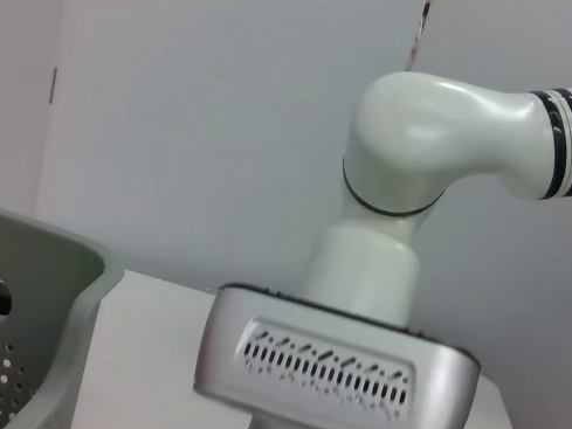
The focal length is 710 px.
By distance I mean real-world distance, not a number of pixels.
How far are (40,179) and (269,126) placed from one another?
28.2 cm

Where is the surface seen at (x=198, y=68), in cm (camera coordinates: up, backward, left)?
(16.6, -81.0, 10.0)

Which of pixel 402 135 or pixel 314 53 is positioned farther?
pixel 314 53

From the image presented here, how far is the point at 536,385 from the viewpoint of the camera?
85.7cm

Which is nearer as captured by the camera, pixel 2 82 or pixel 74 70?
pixel 2 82

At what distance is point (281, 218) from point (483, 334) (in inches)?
10.87

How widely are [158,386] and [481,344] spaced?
41.8 centimetres

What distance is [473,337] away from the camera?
2.798ft

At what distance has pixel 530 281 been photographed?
0.83 metres

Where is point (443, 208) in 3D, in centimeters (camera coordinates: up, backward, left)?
(0.7, -82.0, -18.0)

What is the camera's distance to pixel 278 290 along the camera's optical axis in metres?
0.88

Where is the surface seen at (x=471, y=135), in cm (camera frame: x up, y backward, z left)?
(3.7, -33.3, -8.6)

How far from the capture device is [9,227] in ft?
1.26

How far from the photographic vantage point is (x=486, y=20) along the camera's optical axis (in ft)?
2.52

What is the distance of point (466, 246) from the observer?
82.7 centimetres

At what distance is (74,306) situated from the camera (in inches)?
12.10

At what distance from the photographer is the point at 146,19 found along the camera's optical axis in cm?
79.8

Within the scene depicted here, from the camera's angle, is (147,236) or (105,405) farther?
(147,236)

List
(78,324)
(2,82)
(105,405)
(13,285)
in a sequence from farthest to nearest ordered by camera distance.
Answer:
(2,82), (105,405), (13,285), (78,324)

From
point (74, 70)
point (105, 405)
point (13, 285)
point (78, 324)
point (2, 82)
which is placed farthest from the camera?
point (74, 70)

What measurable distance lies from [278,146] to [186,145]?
0.11 m

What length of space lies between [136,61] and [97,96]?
0.06m
